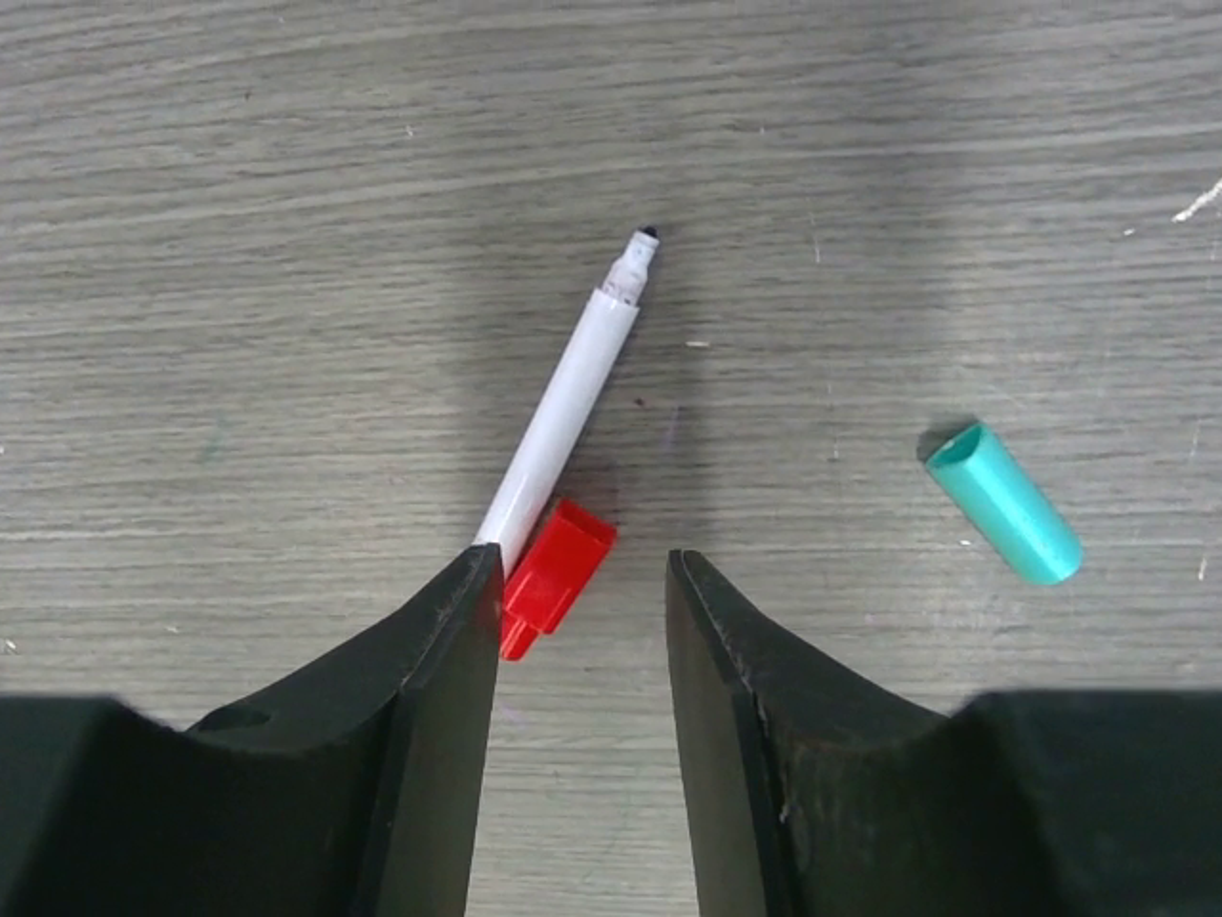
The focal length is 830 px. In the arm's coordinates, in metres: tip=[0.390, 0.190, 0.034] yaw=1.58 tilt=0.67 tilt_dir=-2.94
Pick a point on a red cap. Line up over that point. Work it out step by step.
Red cap: at (573, 539)
Where the gripper would land: (587, 552)
Error right in the picture: about -0.002 m
Error up in the picture: about 0.002 m
Picture right, in the arm's axes = (cos(yaw), sin(yaw)) = (cos(1.58), sin(1.58)) = (-0.009, 1.000)
Picture up, in the arm's axes = (-sin(yaw), cos(yaw)) = (-1.000, -0.009)
Move = error right * picture right + error up * picture up = -0.002 * (-0.009, 1.000) + 0.002 * (-1.000, -0.009) = (-0.002, -0.002) m
New position = tip + move = (0.390, 0.190) + (-0.002, -0.002) = (0.388, 0.188) m
Distance to move = sqrt((-0.002)^2 + (-0.002)^2) = 0.003 m
Lined up already (within 0.02 m)? 0.003 < 0.02, so yes
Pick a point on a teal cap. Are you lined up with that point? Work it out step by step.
Teal cap: at (972, 467)
Where the gripper would land: (587, 552)
Error right in the picture: about 0.068 m
Error up in the picture: about 0.018 m
Picture right, in the arm's axes = (cos(yaw), sin(yaw)) = (cos(1.58), sin(1.58)) = (-0.009, 1.000)
Picture up, in the arm's axes = (-sin(yaw), cos(yaw)) = (-1.000, -0.009)
Move = error right * picture right + error up * picture up = 0.068 * (-0.009, 1.000) + 0.018 * (-1.000, -0.009) = (-0.019, 0.068) m
New position = tip + move = (0.390, 0.190) + (-0.019, 0.068) = (0.371, 0.258) m
Distance to move = sqrt((-0.019)^2 + 0.068^2) = 0.071 m
Lined up (within 0.02 m)? 0.071 >= 0.02, so no
